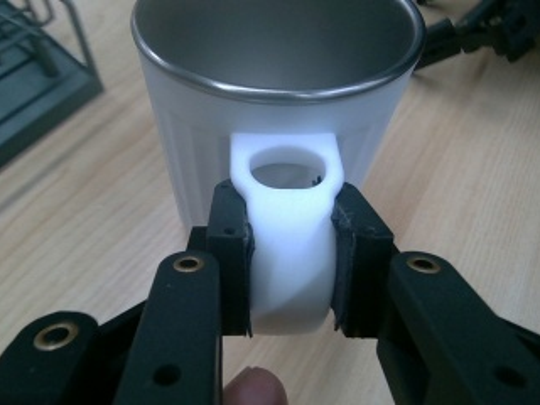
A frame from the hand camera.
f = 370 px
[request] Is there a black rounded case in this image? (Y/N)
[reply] N
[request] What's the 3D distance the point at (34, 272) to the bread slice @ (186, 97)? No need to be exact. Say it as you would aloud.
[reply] not in this picture
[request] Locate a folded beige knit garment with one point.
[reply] no folded beige knit garment in view
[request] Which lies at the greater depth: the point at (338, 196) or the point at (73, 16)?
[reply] the point at (73, 16)
